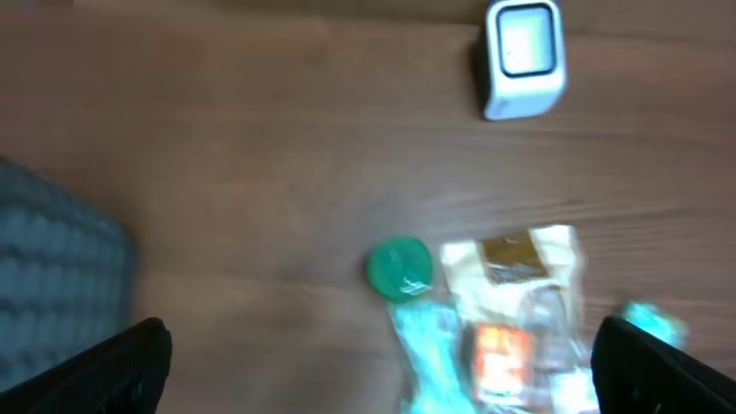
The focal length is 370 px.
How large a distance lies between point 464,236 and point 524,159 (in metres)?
0.134

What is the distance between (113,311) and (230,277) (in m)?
0.118

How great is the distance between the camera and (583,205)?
1.557 ft

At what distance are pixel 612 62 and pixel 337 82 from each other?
39.3 centimetres

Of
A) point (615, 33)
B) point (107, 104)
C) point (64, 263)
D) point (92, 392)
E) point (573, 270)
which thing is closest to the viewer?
point (92, 392)

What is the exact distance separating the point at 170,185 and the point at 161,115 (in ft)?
0.326

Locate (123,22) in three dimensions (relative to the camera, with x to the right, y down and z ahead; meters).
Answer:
(-0.345, -0.261, 0.520)

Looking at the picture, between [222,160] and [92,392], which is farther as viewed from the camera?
[222,160]

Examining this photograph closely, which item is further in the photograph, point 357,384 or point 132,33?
point 132,33

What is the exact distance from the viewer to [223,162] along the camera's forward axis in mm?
474

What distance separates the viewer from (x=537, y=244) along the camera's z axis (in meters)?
0.449

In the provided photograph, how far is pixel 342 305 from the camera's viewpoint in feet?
1.430

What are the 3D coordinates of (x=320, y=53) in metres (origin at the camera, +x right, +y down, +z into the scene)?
(-0.068, -0.214, 0.517)

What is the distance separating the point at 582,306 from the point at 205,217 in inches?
18.41

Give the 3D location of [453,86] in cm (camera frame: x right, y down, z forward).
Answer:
(11.6, -16.6, 51.0)

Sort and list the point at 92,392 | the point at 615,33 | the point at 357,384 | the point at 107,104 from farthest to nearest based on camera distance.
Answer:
the point at 615,33
the point at 107,104
the point at 357,384
the point at 92,392

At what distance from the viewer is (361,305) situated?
17.19 inches

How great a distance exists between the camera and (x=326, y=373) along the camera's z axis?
1.369 ft

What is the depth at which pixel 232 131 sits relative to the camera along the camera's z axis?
1.590 feet

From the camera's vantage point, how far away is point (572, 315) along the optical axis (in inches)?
17.18

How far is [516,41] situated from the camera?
0.442 meters

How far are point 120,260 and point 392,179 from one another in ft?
1.042
